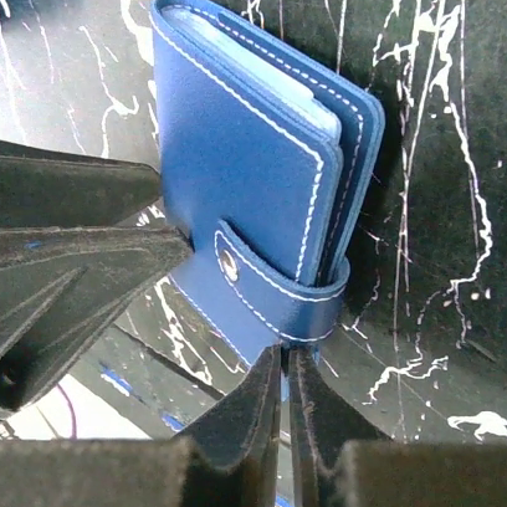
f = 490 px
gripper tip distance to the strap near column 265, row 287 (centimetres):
3
